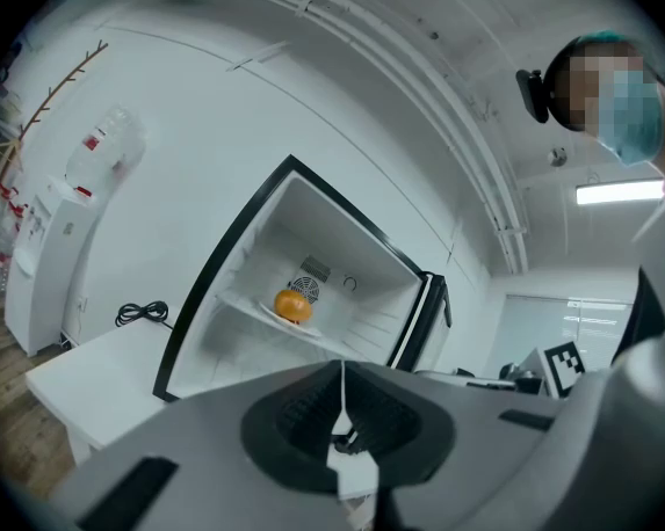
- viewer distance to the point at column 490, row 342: 73.6 inches
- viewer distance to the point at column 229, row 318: 16.0 inches
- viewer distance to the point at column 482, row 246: 76.4 inches
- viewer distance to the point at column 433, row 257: 55.7 inches
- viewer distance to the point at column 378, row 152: 47.9 inches
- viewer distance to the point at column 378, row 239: 13.6 inches
